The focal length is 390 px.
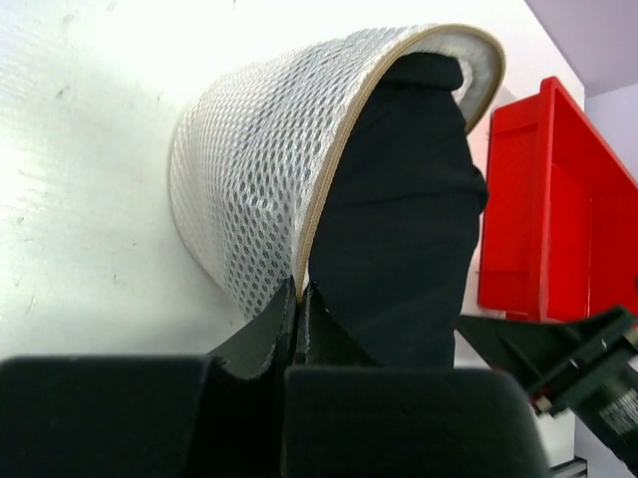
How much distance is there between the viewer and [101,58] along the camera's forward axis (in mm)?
216

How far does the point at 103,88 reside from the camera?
216 millimetres

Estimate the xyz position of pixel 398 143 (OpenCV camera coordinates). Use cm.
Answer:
(4.0, -4.8, 19.1)

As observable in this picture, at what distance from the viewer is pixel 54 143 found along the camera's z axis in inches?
7.90

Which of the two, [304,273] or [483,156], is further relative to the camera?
[483,156]

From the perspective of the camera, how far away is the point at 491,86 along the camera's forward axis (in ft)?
0.632

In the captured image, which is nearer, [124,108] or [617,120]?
[124,108]

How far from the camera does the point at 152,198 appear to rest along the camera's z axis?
0.231m

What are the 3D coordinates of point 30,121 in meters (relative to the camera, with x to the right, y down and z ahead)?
(-0.145, -0.060, 0.195)

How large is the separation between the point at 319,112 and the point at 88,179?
14.9 cm

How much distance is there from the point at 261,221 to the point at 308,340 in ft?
0.213

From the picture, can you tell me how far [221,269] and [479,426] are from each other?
0.161 meters

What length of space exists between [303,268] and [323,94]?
0.195ft

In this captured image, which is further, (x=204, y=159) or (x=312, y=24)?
(x=312, y=24)

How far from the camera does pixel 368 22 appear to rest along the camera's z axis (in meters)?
0.363

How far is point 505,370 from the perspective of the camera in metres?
0.310

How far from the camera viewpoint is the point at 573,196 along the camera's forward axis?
68.8 centimetres
